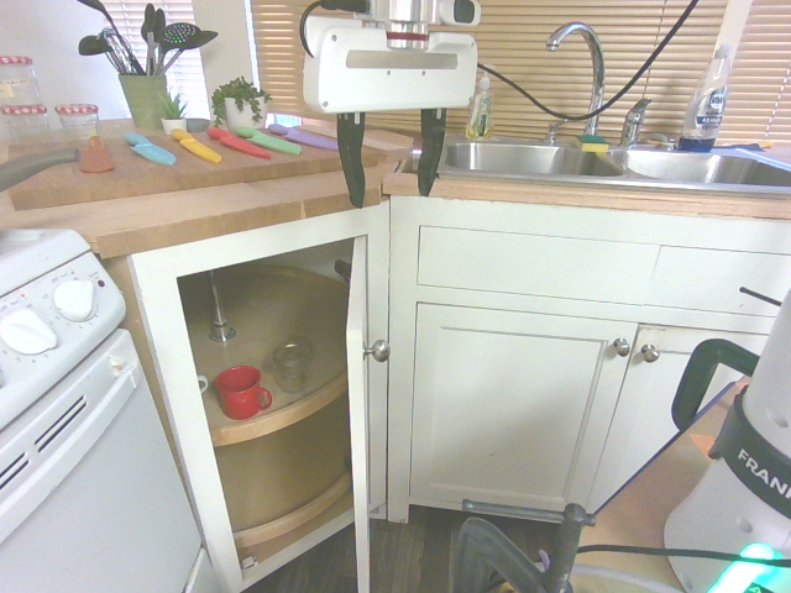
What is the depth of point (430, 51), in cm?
49.3
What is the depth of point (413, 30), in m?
0.457
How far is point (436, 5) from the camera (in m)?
0.448
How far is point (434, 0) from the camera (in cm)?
44.3
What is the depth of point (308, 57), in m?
0.442
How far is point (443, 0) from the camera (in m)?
0.451
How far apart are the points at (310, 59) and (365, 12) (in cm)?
6.7
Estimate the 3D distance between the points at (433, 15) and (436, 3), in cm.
1.1
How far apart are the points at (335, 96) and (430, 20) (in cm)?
11.4
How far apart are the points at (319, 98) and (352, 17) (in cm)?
8.1
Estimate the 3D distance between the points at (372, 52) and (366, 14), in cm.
3.2
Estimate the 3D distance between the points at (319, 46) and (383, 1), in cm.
7.1
